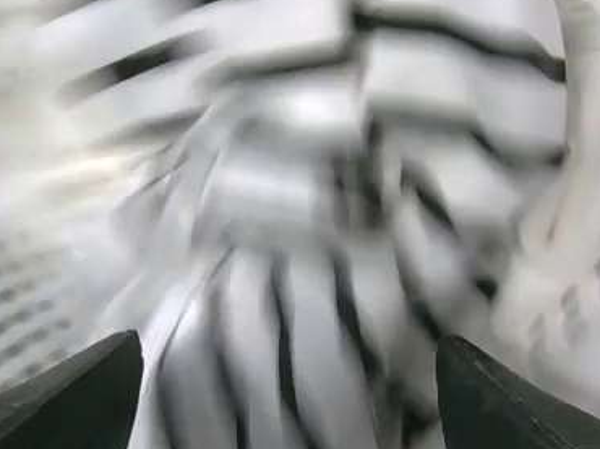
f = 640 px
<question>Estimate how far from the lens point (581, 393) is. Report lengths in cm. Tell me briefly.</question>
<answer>Maybe 12.6 cm.</answer>
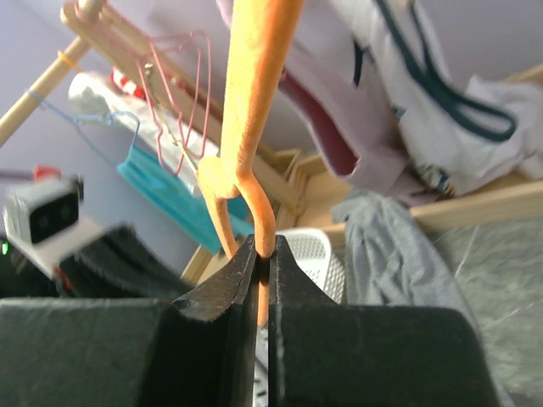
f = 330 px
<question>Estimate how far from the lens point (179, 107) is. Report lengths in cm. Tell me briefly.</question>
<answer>Maybe 59.7 cm.</answer>
